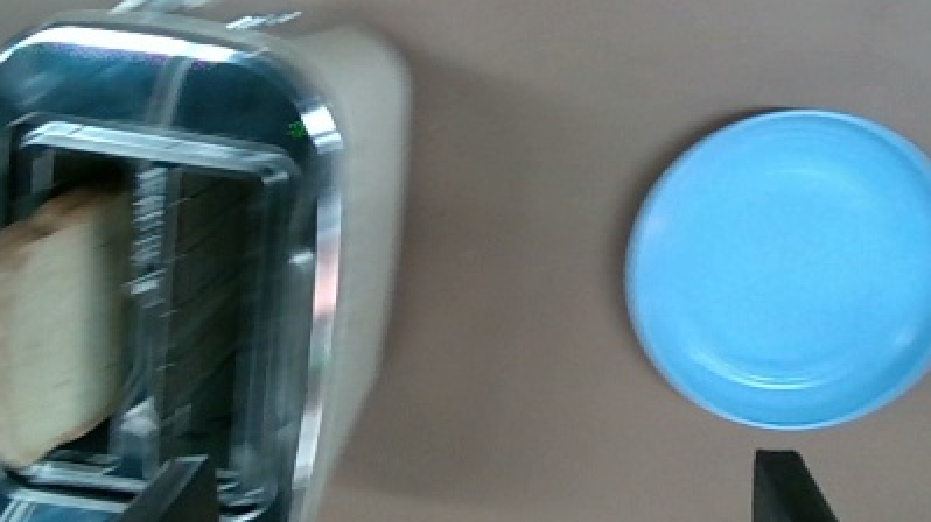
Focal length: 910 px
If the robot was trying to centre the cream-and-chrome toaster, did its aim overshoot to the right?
yes
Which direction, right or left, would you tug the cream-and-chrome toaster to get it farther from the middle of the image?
left
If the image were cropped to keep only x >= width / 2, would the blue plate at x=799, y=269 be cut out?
no
